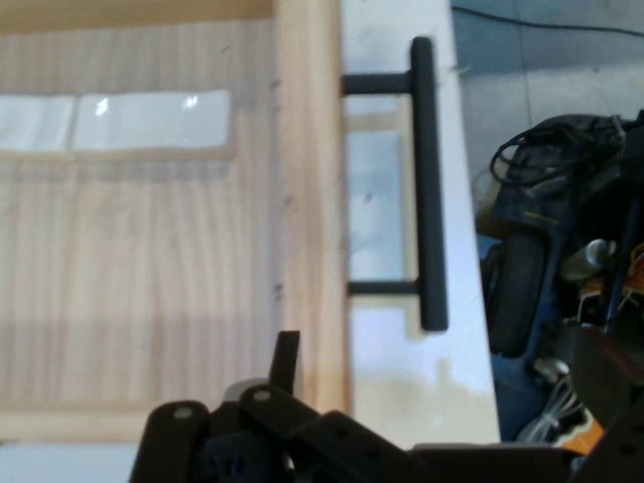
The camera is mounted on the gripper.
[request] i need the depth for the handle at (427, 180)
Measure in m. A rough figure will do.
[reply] Close to 0.37 metres.
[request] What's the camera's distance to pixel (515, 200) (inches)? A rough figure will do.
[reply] That's 34 inches.
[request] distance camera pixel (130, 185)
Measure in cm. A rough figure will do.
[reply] It's roughly 41 centimetres from the lens.
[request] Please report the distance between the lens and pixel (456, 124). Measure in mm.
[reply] The depth is 433 millimetres.
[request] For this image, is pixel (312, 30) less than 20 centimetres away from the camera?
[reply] No.
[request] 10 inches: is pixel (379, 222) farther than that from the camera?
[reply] Yes.
